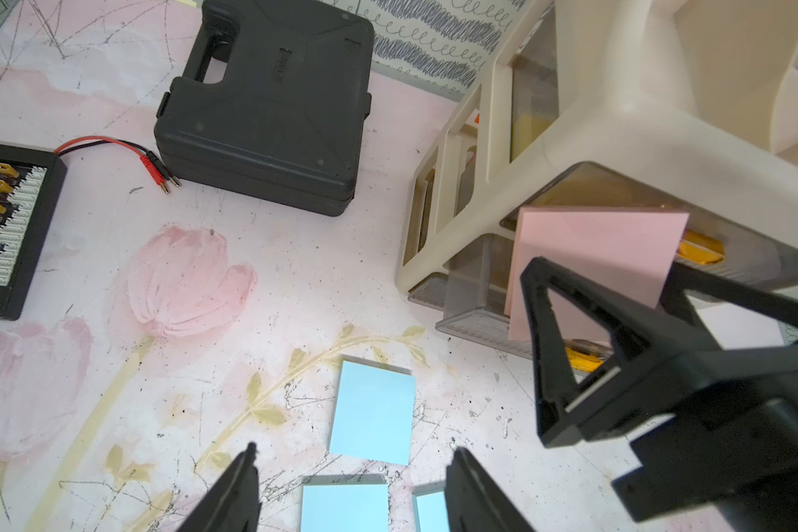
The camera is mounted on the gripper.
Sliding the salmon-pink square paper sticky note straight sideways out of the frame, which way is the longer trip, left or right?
Left.
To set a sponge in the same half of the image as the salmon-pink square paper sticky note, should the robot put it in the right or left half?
Right.
